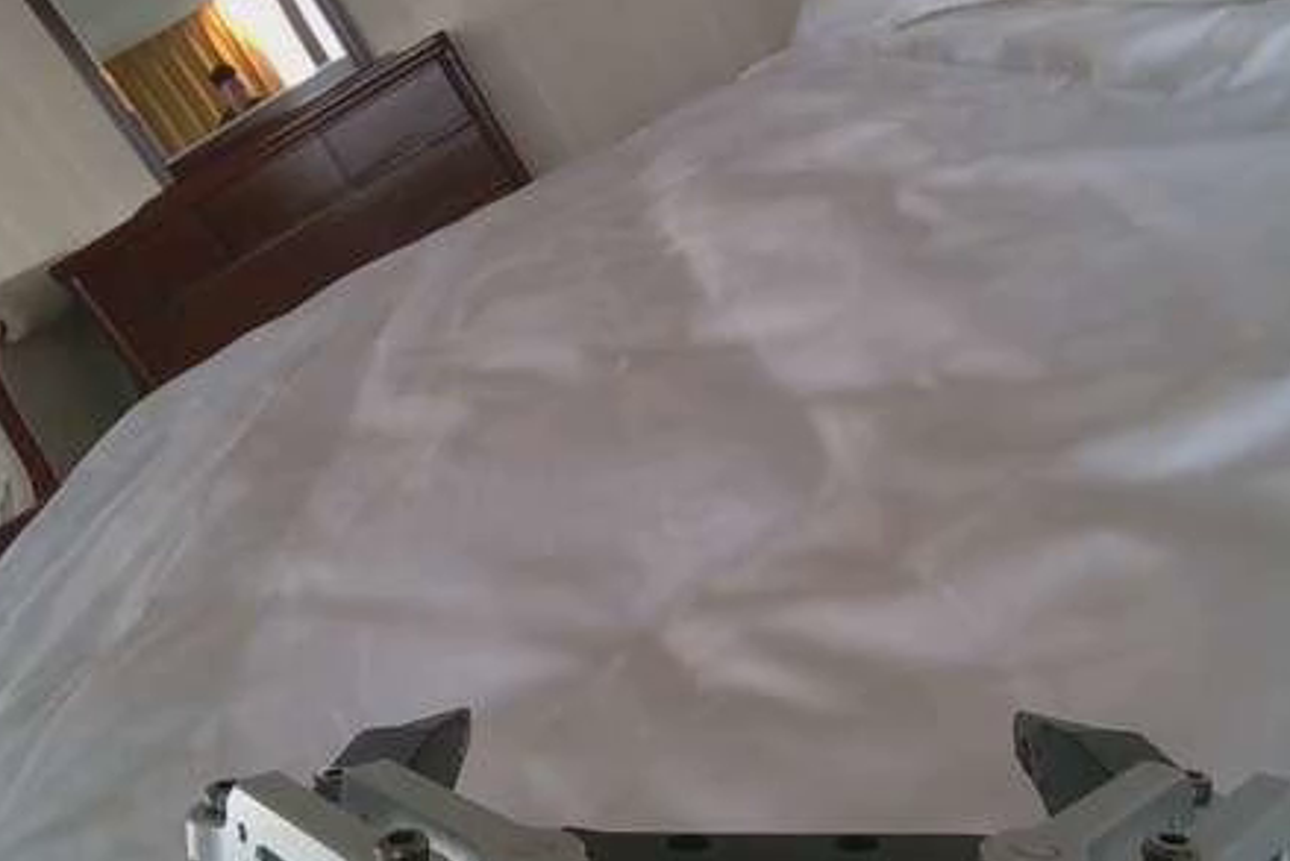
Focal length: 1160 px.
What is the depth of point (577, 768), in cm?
34.8
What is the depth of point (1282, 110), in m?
0.501
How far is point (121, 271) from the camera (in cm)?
290.4
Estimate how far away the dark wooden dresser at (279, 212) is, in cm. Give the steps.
Real size ≈ 113.6 cm
Edge pixels: (94, 314), (483, 101)
Apparent size = √((483 − 94)² + (314 − 101)²) = 443 px
Distance from the camera = focal length × real size / apparent size = 1160 × 113.6 / 443 = 297.5 cm
